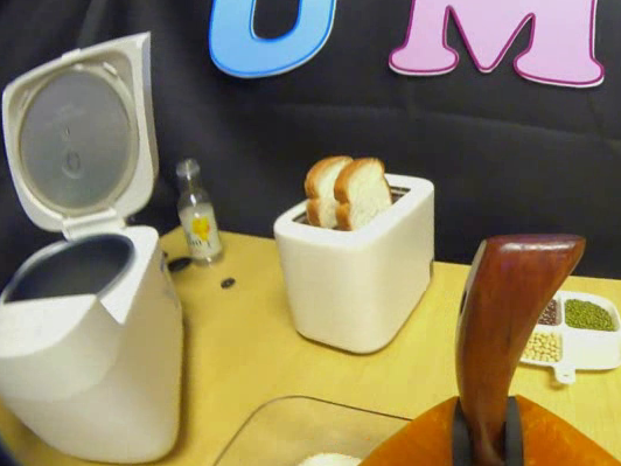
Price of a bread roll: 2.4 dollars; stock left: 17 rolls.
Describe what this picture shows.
A gripper holds a dark reddish-brown wooden utensil over a light wooden table with kitchen items on it, in front of a black backdrop with large colourful letters.

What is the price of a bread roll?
2.4 dollars

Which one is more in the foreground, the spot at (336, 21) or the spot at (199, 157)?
spot at (336, 21)

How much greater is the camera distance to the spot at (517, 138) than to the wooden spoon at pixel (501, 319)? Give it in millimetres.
431

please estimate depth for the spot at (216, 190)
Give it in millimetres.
810

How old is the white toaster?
The photo can't tell us that.

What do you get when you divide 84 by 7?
Dividing 84 by 7 gives 12.

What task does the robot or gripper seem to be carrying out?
It seems to be using a held wooden utensil in a kitchen-like scene, perhaps to scoop food.

